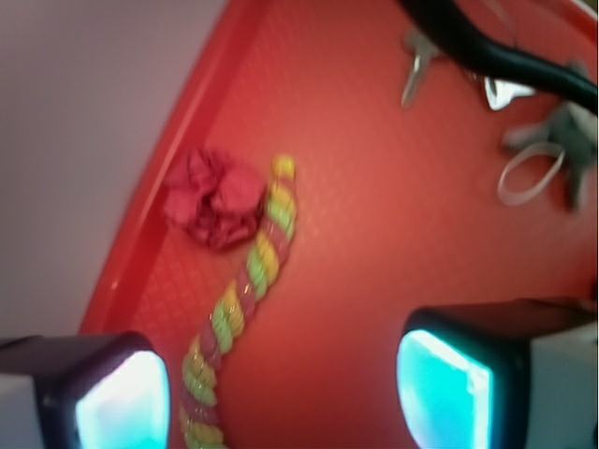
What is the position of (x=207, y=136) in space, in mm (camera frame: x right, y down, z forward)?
(-42, -51, 167)

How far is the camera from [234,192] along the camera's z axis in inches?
6.05

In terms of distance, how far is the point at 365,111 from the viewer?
16.5 cm

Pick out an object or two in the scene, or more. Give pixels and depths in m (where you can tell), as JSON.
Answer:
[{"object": "knot", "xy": [213, 196], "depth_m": 0.154}, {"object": "rope", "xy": [240, 309]}]

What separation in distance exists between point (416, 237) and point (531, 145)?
0.084 m

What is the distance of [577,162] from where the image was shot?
5.87 inches

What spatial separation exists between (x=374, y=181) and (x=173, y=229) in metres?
0.110

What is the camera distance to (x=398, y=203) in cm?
16.0

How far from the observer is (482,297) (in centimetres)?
15.5

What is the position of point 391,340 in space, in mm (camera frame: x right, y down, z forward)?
(54, 57, 155)

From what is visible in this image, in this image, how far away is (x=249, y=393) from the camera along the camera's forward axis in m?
0.154

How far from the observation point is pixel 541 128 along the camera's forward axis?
0.516 ft

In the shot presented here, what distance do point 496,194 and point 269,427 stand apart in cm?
17.0

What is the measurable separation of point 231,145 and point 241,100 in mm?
26

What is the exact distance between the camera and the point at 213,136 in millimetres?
167
